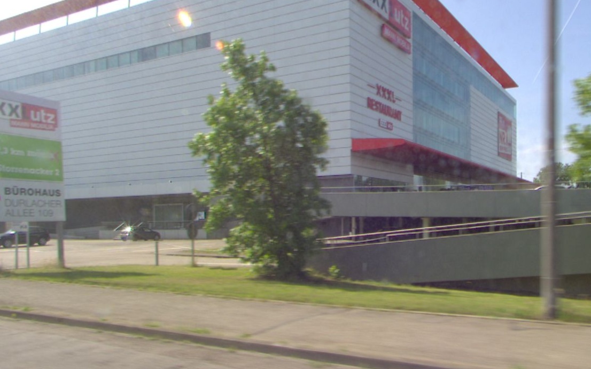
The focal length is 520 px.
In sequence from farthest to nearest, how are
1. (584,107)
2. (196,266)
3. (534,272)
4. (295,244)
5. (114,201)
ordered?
1. (114,201)
2. (196,266)
3. (295,244)
4. (534,272)
5. (584,107)

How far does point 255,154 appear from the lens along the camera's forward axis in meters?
16.1

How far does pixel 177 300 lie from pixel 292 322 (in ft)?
10.7

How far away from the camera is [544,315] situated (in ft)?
23.4

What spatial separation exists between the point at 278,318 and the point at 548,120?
487 cm

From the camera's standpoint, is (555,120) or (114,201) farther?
(114,201)

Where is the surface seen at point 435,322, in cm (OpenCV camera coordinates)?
(198, 187, 713)

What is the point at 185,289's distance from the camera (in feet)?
37.4

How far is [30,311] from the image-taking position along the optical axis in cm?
993

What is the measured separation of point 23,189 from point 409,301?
15412 mm

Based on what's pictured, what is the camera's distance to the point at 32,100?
20.0 metres

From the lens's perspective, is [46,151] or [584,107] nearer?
[584,107]

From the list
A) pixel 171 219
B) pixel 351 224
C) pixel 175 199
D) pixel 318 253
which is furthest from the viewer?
pixel 175 199

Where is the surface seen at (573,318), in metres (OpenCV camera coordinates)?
(3.87, 1.78, 6.76)

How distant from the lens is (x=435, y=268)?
15.3 metres

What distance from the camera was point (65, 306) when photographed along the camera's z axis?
993 centimetres

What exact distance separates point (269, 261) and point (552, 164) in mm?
10310

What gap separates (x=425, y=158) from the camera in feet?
187

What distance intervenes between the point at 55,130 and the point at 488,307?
17586mm

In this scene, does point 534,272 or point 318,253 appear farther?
point 318,253

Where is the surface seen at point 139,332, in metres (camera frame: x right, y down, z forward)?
(-2.24, 2.07, 7.83)

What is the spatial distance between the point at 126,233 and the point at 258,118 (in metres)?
41.7

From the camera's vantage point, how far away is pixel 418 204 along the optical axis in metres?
27.2
